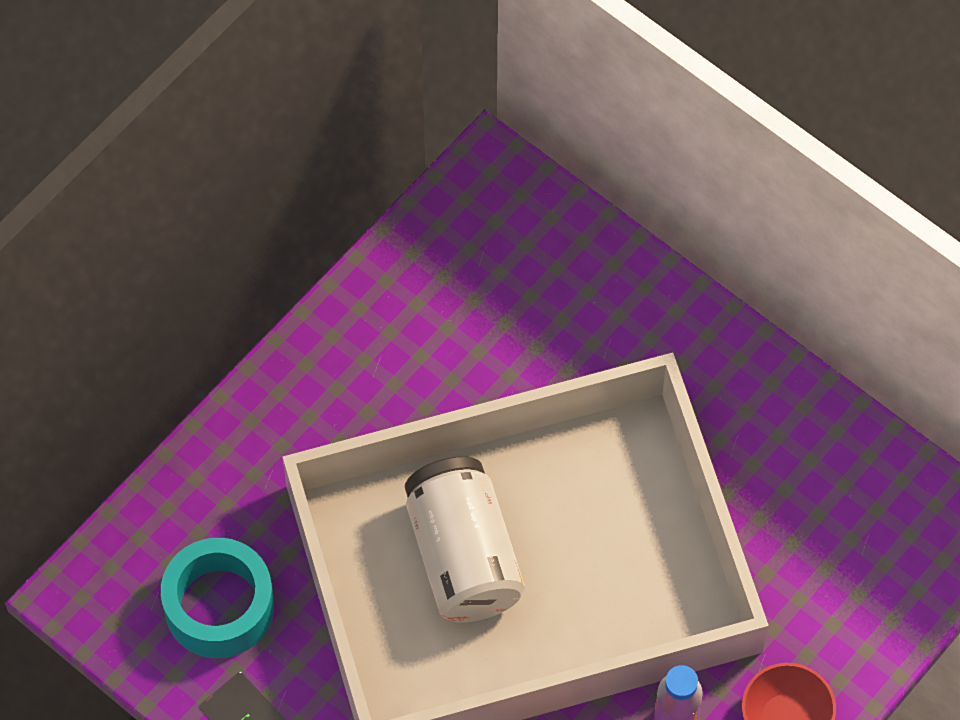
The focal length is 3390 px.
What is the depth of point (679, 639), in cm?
322.5
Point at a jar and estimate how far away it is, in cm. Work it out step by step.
Position in the image: (463, 540)
Edge pixels: (439, 460), (487, 617)
Size in pixels = √((487 - 439)² + (617 - 460)²) = 164 px
True size ≈ 15.9 cm
Distance = focal length × true size / size in pixels = 3390 × 15.9 / 164 = 328.7 cm
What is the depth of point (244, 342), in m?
3.702
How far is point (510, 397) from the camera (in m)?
3.332
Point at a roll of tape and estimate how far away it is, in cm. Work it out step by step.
Position in the image: (207, 562)
Edge pixels: (207, 539), (227, 656)
Size in pixels = √((227 - 207)² + (656 - 539)²) = 119 px
True size ≈ 11.5 cm
Distance = focal length × true size / size in pixels = 3390 × 11.5 / 119 = 327.6 cm
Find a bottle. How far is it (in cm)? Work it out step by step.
Position in the image: (679, 695)
Edge pixels: (657, 692), (701, 692)
Size in pixels = 701 - 657 = 44 px
True size ≈ 4.1 cm
Distance = focal length × true size / size in pixels = 3390 × 4.1 / 44 = 315.9 cm
